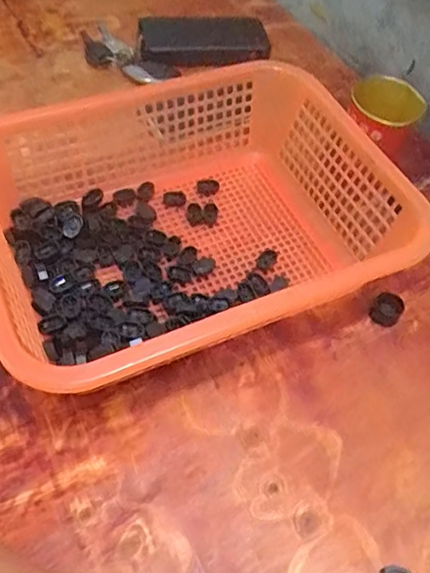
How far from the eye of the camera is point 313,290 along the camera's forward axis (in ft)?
1.267

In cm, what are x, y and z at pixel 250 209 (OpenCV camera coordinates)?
(3.5, -7.4, 53.6)

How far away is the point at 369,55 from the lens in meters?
0.663

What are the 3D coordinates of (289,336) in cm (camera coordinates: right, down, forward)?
(6.2, 4.2, 46.3)

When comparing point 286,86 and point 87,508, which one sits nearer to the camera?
point 87,508

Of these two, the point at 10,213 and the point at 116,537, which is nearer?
the point at 116,537

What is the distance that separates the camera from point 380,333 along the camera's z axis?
0.476 meters

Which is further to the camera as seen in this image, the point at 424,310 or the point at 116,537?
the point at 424,310

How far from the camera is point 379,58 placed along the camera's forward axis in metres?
0.653

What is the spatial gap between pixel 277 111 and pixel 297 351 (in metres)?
0.237

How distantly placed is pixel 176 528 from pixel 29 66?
0.514 meters

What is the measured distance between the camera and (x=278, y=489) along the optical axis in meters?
0.391

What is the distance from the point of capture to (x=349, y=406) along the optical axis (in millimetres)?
435

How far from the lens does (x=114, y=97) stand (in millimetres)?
472

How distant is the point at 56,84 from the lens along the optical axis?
0.619m

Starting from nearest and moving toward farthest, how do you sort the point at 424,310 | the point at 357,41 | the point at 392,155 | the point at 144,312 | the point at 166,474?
the point at 166,474 → the point at 144,312 → the point at 424,310 → the point at 392,155 → the point at 357,41

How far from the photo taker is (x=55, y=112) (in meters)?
0.454

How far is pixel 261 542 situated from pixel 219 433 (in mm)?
78

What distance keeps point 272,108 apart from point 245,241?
0.136m

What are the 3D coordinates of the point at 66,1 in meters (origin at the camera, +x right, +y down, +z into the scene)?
(-0.192, -0.369, 0.705)

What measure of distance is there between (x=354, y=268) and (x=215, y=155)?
224 mm

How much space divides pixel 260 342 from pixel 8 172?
25.9cm

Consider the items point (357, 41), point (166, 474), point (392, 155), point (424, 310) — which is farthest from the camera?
point (357, 41)
